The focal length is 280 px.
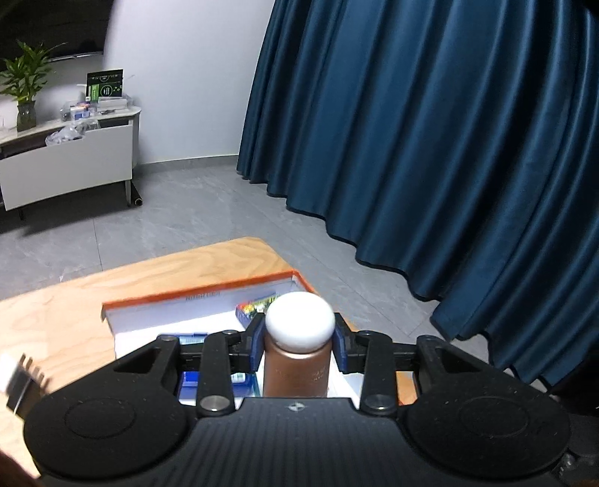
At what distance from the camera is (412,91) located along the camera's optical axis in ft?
2.76

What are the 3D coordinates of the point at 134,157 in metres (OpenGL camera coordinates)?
(-0.708, 0.425, -0.995)

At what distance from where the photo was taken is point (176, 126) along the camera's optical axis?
138.1 centimetres

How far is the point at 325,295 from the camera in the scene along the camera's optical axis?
3.157ft

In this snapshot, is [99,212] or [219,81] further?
[219,81]

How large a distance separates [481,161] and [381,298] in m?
0.62

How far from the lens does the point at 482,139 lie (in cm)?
71.8

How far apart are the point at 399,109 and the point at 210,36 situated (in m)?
1.10

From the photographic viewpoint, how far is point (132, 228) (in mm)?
1014

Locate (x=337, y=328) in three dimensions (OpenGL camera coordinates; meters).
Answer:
(0.017, -0.033, -0.122)

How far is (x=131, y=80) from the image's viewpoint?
103.4cm

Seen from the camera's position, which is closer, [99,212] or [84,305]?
[84,305]

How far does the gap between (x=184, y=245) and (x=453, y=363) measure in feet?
3.47

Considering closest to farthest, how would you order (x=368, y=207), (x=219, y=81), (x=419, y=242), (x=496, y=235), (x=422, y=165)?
(x=496, y=235), (x=422, y=165), (x=419, y=242), (x=368, y=207), (x=219, y=81)

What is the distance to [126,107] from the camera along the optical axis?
97.7 centimetres

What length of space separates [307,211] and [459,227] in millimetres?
773

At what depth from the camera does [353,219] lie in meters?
1.22

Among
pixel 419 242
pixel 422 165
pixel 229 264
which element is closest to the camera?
pixel 229 264

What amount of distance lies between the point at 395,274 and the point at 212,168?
129.8 cm

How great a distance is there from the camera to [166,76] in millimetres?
1145

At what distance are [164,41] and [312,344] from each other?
1.61 meters

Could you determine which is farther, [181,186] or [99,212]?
[181,186]

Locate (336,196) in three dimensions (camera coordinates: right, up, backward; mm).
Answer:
(173, 271, -1254)
